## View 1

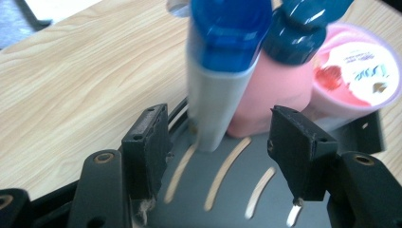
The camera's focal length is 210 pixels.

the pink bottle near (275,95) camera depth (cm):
15
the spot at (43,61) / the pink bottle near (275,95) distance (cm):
29
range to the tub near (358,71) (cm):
18
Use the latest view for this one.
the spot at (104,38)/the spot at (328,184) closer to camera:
spot at (328,184)
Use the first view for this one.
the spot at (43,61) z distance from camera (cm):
26
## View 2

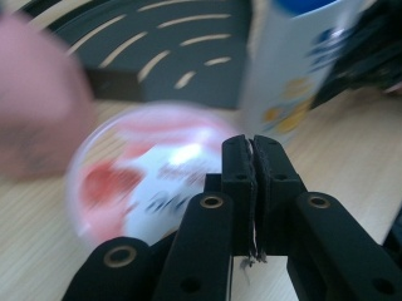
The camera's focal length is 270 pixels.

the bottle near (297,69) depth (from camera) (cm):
15
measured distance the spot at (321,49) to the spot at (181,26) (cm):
22
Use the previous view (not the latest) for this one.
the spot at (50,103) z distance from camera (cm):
24
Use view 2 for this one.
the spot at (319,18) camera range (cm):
13
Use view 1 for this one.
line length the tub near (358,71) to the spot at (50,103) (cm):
32
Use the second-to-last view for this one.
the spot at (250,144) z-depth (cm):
23
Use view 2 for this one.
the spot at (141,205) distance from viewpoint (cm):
14
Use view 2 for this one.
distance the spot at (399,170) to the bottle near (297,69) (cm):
16
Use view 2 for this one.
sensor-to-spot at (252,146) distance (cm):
11
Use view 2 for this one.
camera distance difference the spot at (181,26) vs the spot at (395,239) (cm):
11
